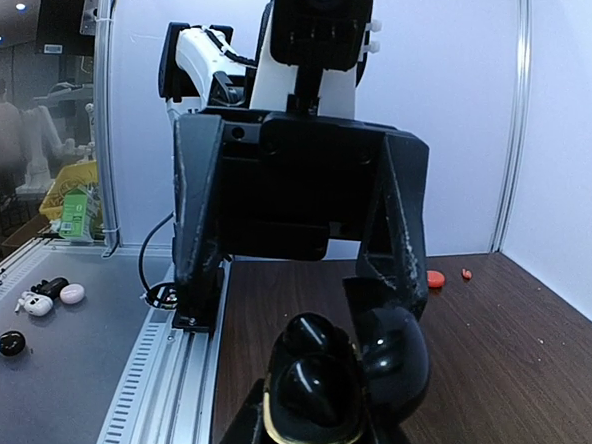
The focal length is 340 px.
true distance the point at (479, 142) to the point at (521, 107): 16.5 centimetres
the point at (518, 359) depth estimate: 42.1 centimetres
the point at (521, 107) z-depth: 71.8 centimetres
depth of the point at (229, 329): 50.7 centimetres
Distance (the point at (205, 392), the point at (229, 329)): 13.8 centimetres
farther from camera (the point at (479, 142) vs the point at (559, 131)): the point at (479, 142)
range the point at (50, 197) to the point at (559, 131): 138.5 centimetres
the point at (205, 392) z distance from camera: 37.7 centimetres
